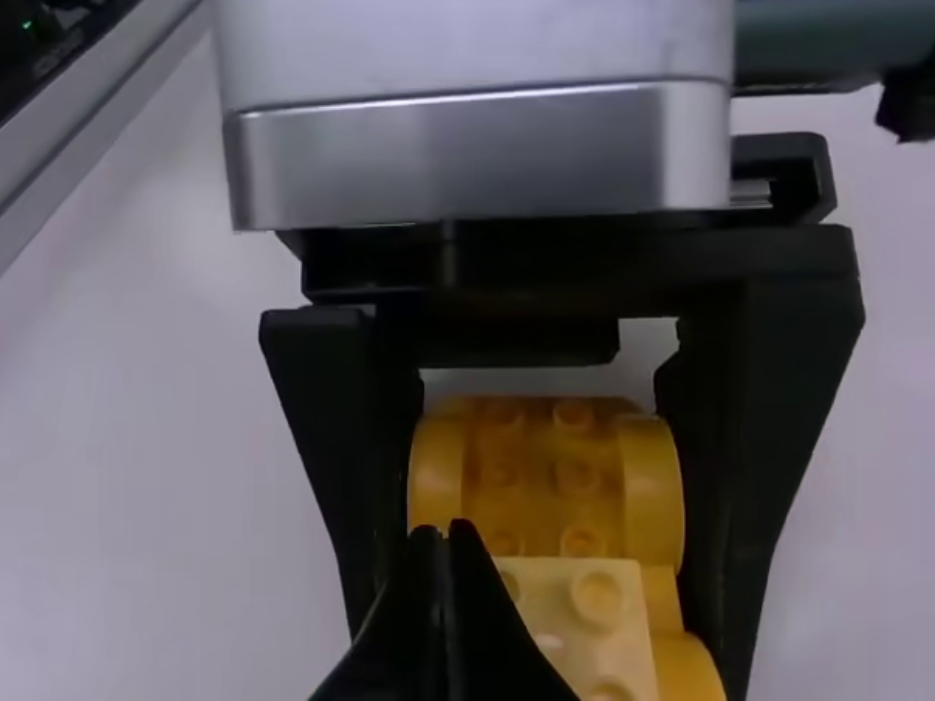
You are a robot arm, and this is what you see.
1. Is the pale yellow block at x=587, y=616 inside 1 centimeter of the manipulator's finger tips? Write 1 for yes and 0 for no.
0
